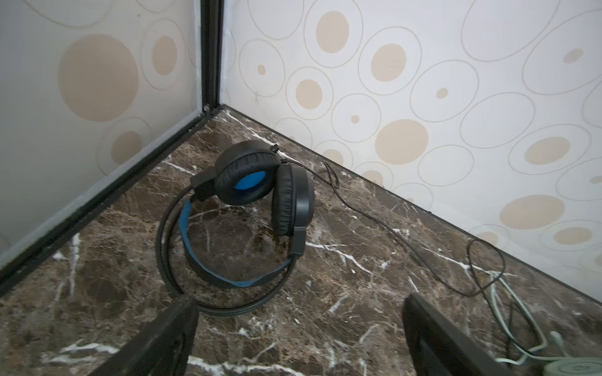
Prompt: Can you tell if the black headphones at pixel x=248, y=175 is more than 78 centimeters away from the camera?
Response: no

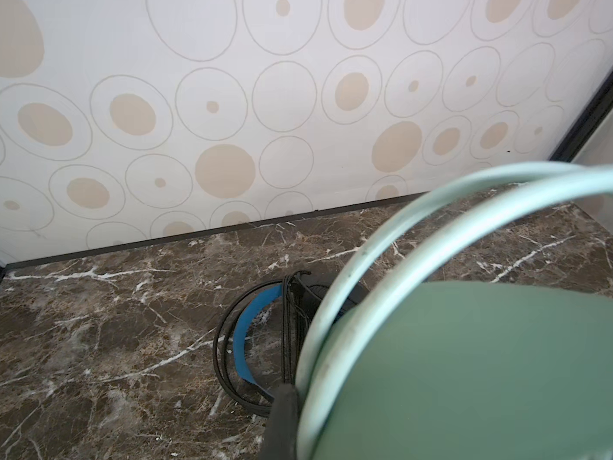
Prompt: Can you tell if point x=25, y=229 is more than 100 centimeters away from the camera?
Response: no

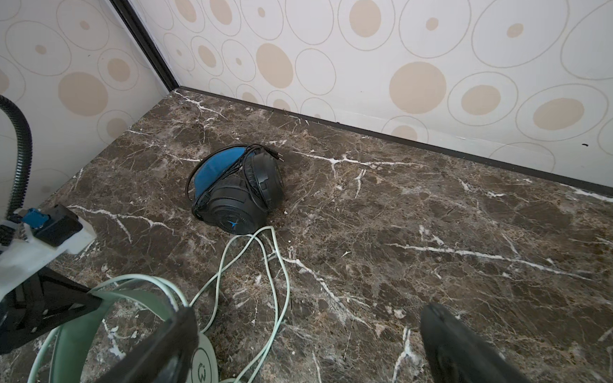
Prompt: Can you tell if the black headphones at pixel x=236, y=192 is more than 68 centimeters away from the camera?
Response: no

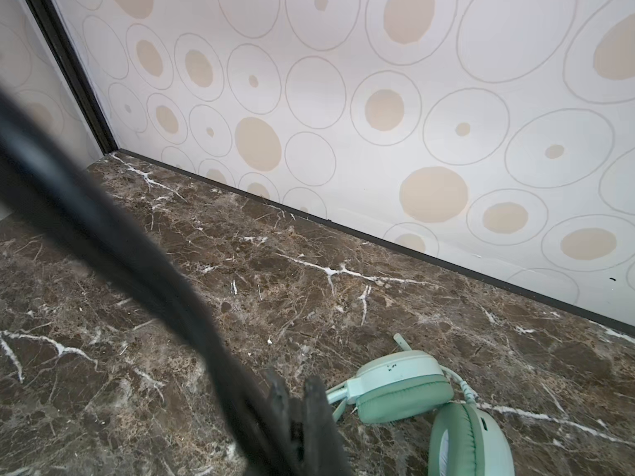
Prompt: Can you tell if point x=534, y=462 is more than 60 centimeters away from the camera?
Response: no

